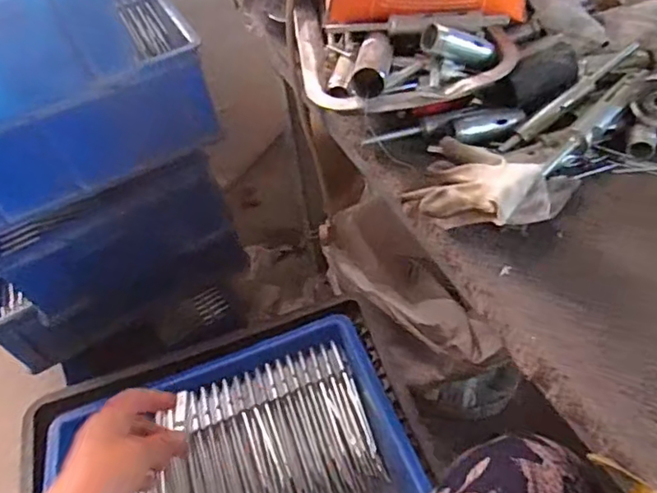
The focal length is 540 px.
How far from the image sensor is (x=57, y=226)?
2.340ft

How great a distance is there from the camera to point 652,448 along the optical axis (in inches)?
11.91

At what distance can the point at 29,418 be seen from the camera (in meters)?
0.70

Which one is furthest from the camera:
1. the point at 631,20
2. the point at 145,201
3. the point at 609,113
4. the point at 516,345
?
the point at 145,201

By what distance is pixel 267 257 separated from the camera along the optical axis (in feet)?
3.35

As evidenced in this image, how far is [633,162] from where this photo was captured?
454mm

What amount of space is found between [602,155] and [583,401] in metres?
0.23

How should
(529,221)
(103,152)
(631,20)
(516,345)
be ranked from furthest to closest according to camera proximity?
(103,152) → (631,20) → (529,221) → (516,345)

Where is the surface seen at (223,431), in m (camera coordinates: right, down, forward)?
(-0.110, 0.195, 0.581)

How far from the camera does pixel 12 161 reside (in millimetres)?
633

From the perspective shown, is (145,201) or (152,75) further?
(145,201)

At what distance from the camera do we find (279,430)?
595mm

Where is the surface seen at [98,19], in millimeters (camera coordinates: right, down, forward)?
(-240, -237, 574)

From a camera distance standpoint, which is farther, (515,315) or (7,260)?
(7,260)

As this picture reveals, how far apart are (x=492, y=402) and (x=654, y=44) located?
60.3cm

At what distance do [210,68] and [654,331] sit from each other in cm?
108.3

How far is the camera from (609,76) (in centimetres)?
48.2

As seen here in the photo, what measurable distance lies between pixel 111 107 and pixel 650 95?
1.846 feet

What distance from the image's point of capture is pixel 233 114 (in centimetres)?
127.3

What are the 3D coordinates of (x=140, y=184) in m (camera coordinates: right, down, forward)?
(-0.251, -0.083, 0.738)

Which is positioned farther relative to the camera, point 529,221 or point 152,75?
point 152,75

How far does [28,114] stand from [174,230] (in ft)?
0.87

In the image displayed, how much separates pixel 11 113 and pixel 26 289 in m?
0.25
